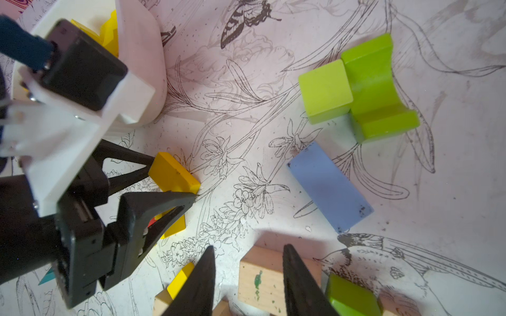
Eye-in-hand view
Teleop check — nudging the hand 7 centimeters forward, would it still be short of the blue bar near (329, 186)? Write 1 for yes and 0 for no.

0

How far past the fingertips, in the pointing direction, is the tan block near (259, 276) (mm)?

19 millimeters.

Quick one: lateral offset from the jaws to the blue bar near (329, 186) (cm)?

5.9 centimeters right.

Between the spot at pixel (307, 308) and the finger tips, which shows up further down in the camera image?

The spot at pixel (307, 308).

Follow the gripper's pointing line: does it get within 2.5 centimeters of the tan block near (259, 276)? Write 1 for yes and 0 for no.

0

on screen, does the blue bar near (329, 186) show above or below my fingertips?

Above.

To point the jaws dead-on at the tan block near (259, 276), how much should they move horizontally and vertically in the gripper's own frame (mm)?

8 millimeters right, 48 millimeters down.

